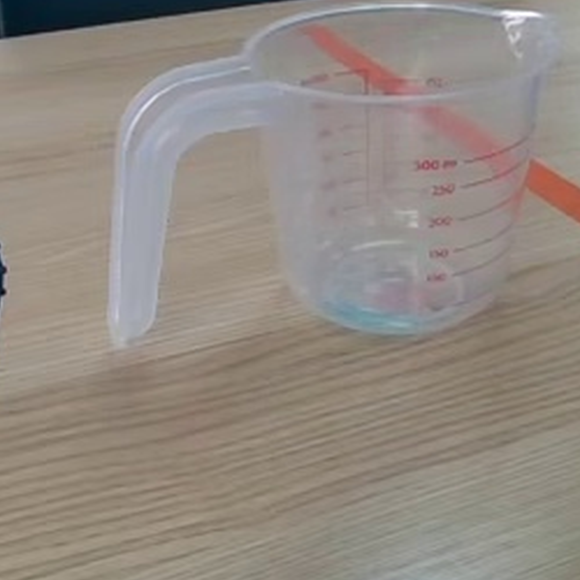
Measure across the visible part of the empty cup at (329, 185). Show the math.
True size ≈ 10.5 cm
Edges: (323, 9), (334, 324)
Size in pixels = √((334 - 323)² + (324 - 9)²) = 315 px
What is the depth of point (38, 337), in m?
0.307
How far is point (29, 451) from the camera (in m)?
0.257
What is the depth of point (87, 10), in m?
0.700
